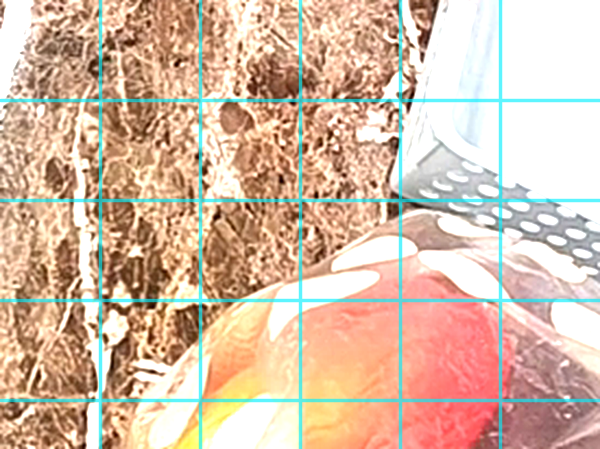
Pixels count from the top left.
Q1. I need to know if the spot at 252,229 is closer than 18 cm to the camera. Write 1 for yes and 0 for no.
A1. 0

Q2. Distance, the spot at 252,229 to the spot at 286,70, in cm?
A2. The actual distance between the spot at 252,229 and the spot at 286,70 is close to 8.1 cm.

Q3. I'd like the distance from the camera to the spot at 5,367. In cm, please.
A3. Relative to the camera, the spot at 5,367 sits at a depth of 28.8 cm.

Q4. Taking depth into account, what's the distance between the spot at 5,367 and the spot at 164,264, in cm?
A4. Measured point to point, the spot at 5,367 and the spot at 164,264 are 8.1 cm apart.

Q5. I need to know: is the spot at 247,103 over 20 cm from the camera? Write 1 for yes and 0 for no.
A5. 1

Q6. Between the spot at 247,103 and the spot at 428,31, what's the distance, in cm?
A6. A straight line from the spot at 247,103 to the spot at 428,31 would be 10.7 cm long.

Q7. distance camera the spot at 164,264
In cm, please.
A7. From the viewpoint of this photo, the spot at 164,264 is 31.5 cm away.

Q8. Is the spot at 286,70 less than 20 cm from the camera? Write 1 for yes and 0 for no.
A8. 0

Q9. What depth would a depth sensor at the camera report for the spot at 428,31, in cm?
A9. From where the picture was taken, the spot at 428,31 is about 37.7 cm away.

